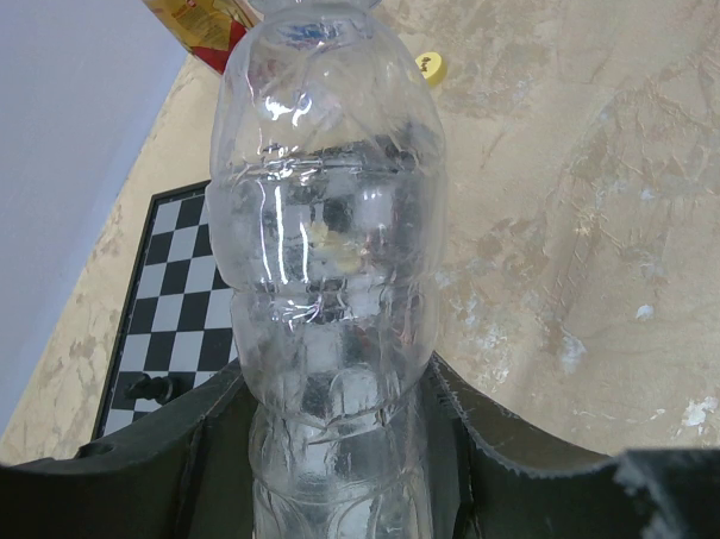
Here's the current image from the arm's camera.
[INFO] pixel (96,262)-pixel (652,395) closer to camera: pixel (652,395)
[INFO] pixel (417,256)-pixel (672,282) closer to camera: pixel (417,256)
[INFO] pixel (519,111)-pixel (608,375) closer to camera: pixel (608,375)
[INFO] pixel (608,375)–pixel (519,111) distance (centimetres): 20.4
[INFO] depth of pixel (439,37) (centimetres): 42.0
